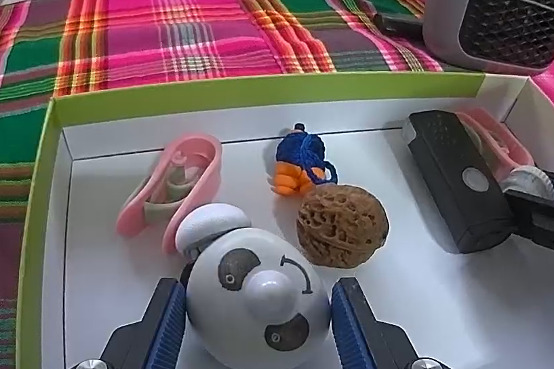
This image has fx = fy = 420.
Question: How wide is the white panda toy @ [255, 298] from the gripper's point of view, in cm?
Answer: Around 3.9 cm

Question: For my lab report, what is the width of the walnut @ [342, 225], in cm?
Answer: Around 3.2 cm

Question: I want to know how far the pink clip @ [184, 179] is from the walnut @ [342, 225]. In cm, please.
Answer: Around 5.9 cm

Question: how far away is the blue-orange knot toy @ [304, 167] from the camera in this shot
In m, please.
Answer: Around 0.160 m

